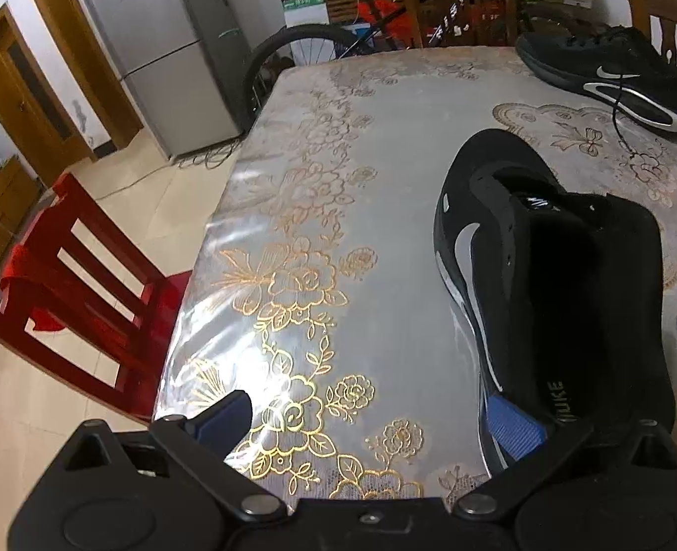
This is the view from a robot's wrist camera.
The distance between the lens and pixel [573, 216] is 7.0 inches.
Pixel [325, 4] is more remote from the camera than the red chair at [78, 285] by 31.5 inches.
The depth of pixel [392, 497] is 7.5 inches.
